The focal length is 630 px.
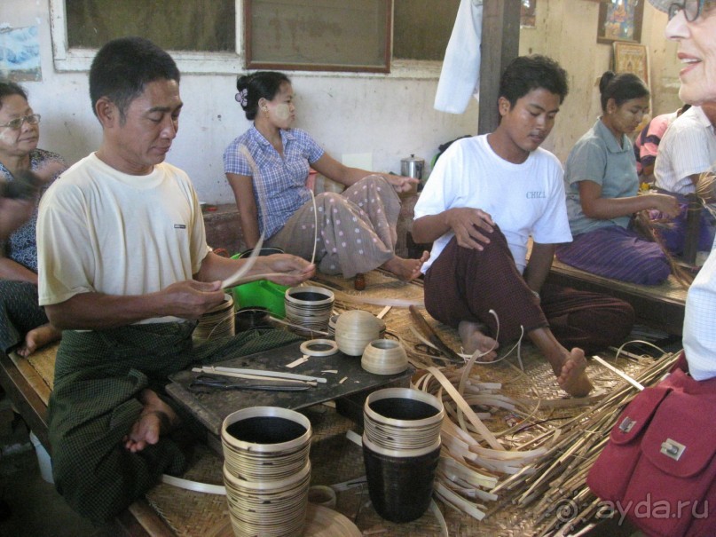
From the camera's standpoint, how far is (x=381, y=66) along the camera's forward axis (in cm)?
591

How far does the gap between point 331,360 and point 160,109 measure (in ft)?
3.58

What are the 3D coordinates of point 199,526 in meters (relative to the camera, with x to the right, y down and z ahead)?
(-0.48, 0.77, 1.90)

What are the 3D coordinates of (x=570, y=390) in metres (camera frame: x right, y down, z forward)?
(0.89, 0.51, 2.66)

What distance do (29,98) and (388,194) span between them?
2.47 metres

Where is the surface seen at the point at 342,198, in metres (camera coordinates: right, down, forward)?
(-0.10, -0.49, 4.40)

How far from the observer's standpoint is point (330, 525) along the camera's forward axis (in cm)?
177

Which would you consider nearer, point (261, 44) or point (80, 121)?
point (80, 121)

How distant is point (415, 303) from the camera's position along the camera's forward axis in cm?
389

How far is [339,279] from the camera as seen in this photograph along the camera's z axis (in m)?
4.54

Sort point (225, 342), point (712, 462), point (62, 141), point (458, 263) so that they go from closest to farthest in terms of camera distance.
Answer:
point (712, 462)
point (225, 342)
point (458, 263)
point (62, 141)

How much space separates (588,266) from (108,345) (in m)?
3.03

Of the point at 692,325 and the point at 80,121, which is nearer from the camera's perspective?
the point at 692,325

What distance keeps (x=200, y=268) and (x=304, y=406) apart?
100 cm

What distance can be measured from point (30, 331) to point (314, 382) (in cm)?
182

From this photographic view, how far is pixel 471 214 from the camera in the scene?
9.46 feet

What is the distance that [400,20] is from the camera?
19.4ft

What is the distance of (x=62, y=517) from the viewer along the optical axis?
2.85 m

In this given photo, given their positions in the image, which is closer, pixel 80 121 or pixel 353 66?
pixel 80 121

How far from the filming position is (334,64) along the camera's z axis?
18.3 feet

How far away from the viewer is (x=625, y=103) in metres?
3.95

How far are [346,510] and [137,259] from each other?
3.84ft

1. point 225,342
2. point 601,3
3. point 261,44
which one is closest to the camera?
point 225,342
